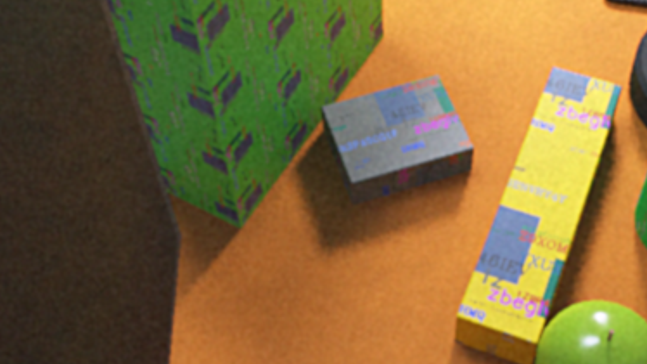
Query: Next: pixel [369, 0] or pixel [284, 13], which is closer to the camera?
Result: Looks like pixel [284, 13].
Query: What's the straight distance from pixel [554, 328] over to the box seen at [537, 219]?
Result: Estimated: 8.8 centimetres.
Query: Depth reading at the box seen at [537, 219]?
Result: That's 67.5 centimetres.
Query: Distance from pixel [369, 0] to pixel [16, 73]?
Result: It's about 45.4 centimetres.
